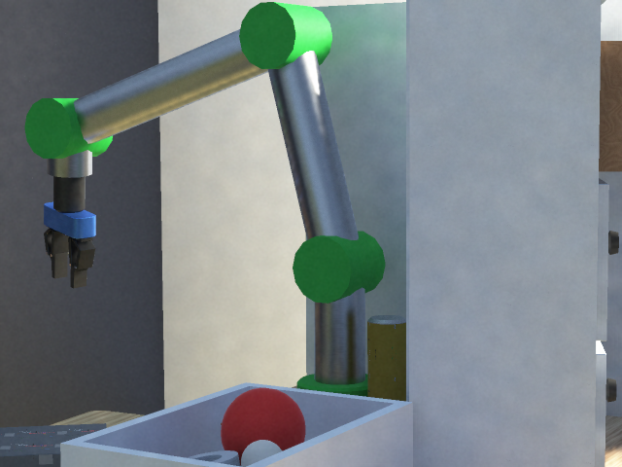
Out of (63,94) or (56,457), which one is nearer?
(56,457)

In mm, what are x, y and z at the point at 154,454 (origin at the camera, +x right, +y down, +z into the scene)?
(-134, 189, 1141)

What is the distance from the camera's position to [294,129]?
6.024 feet

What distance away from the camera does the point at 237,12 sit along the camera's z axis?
4.886m

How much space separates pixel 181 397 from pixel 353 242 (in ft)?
11.460

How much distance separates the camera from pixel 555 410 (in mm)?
1331

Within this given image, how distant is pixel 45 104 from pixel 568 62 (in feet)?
3.147

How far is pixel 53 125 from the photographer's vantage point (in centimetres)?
199.9

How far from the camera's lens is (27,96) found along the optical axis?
4.658 m

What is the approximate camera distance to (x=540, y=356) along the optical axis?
1328 mm

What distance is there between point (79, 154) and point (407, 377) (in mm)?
854

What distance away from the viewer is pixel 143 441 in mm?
1265

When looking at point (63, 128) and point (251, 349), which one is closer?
point (63, 128)

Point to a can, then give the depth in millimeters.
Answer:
(387,357), 1771 millimeters

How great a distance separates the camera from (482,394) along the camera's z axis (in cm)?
133.9

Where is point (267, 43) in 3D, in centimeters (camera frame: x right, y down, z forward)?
(-5.9, -26.0, 182.9)

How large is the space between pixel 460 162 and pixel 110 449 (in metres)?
0.442
